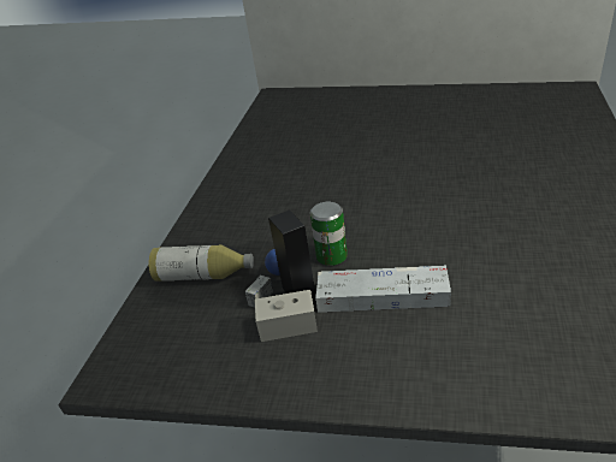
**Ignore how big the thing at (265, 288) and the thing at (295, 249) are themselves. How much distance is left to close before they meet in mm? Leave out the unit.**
20

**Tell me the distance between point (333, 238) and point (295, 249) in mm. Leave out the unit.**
135

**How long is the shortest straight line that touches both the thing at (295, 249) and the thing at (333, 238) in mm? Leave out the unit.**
59

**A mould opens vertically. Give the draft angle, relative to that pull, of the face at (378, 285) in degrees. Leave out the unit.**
90

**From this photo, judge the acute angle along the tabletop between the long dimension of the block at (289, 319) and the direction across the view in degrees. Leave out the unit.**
6

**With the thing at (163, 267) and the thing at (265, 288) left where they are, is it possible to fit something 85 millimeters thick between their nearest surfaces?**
no

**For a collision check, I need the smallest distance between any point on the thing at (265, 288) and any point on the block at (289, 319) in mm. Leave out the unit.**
30

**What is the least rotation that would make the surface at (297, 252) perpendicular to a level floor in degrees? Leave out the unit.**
0

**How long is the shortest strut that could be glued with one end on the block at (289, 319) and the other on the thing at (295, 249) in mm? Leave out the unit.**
19

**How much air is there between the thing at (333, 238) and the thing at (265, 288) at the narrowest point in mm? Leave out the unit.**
120

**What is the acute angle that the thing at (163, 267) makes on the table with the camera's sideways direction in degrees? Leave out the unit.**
6

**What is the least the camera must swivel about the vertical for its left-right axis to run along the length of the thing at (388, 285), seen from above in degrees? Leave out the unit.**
4

